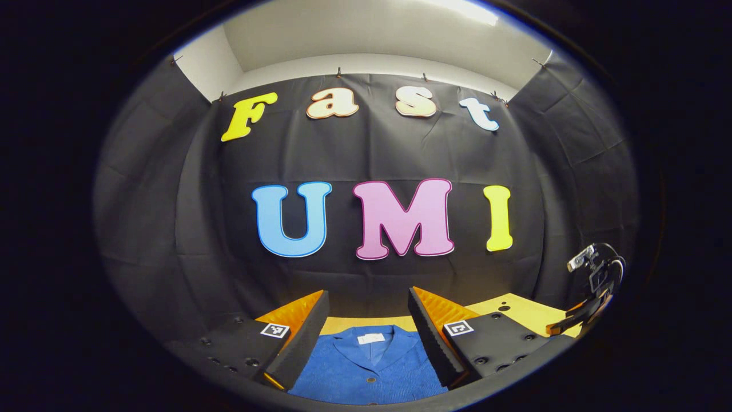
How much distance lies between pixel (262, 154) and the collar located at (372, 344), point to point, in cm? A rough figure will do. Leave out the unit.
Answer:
93
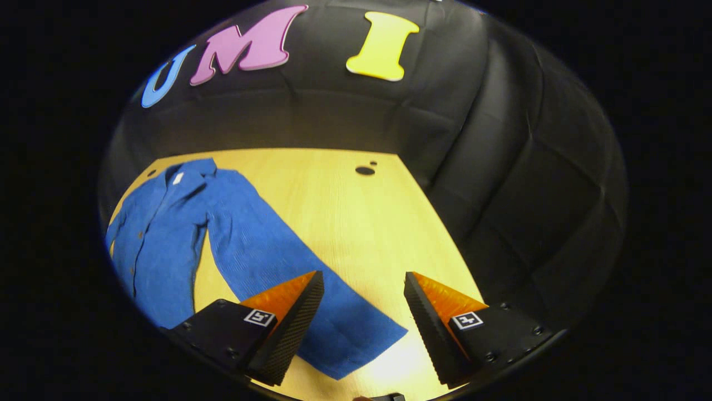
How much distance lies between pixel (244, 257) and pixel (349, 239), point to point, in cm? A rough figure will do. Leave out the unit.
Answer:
17
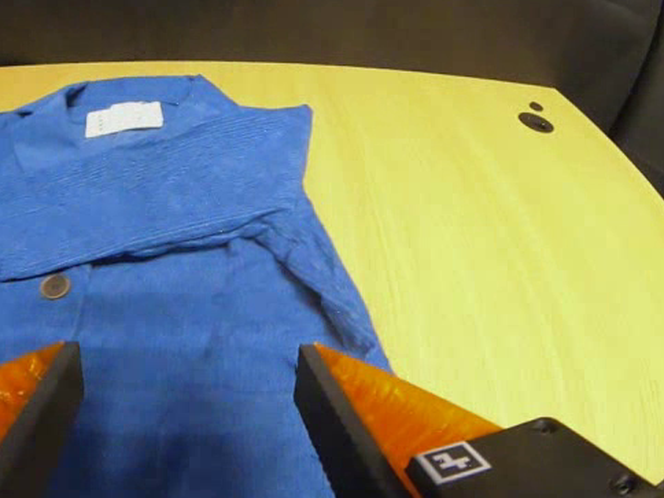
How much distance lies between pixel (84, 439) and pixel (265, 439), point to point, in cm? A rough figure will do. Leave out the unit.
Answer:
10
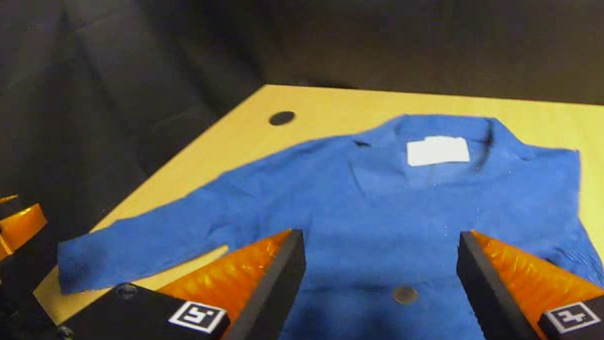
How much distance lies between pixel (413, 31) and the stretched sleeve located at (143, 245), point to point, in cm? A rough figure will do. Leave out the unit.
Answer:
57
